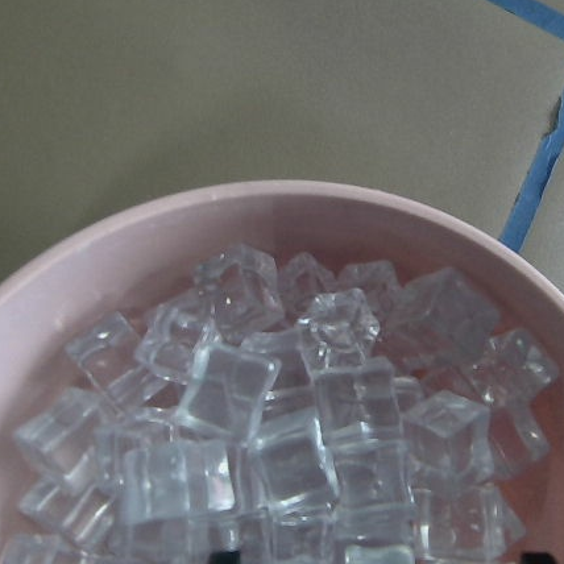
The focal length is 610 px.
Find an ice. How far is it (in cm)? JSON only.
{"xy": [229, 382], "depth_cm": 17.7}
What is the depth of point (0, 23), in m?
0.235
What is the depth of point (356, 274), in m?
0.205
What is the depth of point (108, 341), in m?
0.199
